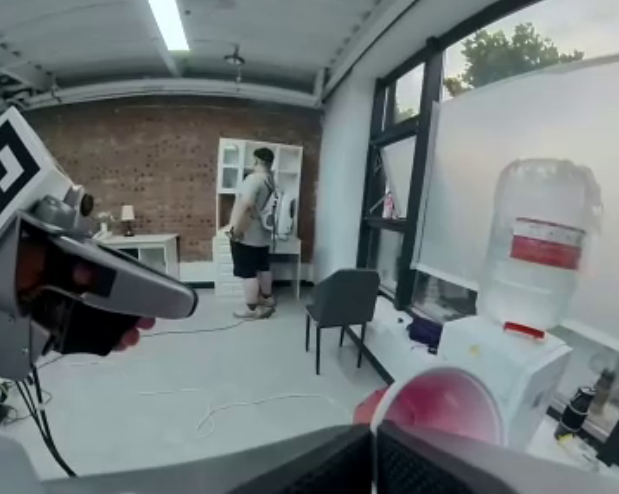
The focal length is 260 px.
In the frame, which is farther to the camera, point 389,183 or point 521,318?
point 389,183

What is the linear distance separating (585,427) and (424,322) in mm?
1068

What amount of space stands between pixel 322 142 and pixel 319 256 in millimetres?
1538

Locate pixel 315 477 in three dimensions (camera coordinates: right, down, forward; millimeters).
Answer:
(-2, 67, 60)

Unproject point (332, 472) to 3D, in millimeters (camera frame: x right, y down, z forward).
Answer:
(4, 72, 66)

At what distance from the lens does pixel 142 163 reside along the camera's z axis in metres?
3.214

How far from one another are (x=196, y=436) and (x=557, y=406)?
180.4cm

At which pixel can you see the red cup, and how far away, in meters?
[440,405], 0.108 meters

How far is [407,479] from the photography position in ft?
0.210

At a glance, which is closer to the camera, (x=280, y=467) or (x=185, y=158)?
(x=280, y=467)

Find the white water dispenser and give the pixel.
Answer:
(519, 356)

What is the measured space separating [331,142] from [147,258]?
2.517 meters

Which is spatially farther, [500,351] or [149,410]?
[149,410]

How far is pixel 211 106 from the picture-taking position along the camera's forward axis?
328.5cm

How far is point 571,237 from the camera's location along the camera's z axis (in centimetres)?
40.7

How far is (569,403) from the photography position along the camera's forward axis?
0.556 metres

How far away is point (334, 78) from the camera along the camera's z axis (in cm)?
297.0

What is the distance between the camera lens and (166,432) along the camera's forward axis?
3.742ft

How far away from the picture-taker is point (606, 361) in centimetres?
60.3
